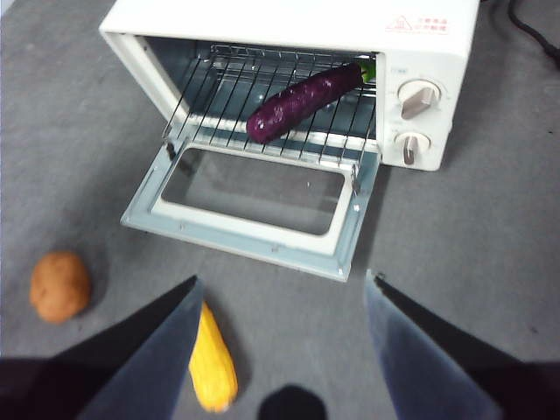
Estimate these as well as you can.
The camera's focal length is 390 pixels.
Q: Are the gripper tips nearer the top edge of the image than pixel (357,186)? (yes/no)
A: no
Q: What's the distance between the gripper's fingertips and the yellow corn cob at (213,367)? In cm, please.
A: approx. 30.6 cm
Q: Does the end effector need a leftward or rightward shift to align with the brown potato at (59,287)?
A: left
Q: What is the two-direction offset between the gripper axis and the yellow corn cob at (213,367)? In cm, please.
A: 7.3 cm to the left, then 22.1 cm down
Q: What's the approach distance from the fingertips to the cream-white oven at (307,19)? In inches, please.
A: approx. 10.7 in
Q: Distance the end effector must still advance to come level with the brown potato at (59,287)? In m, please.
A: approx. 0.279 m
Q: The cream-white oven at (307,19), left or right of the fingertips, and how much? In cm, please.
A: 1.9 cm to the right
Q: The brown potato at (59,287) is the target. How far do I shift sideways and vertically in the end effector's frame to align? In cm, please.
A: 26.2 cm to the left, then 17.8 cm down
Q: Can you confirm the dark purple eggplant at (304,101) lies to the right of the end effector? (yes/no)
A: yes
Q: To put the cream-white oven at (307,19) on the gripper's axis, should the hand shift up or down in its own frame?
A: up
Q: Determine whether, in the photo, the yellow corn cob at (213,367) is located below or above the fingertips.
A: below
